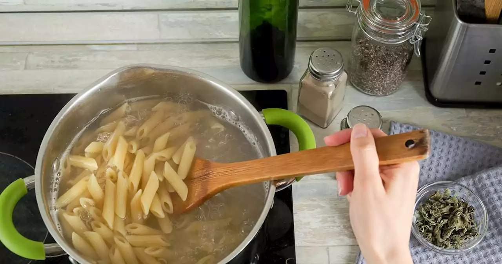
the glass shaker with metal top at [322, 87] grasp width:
50 millimeters.
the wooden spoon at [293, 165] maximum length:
239 millimeters.
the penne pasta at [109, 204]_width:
11 millimeters.
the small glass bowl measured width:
82 millimeters.
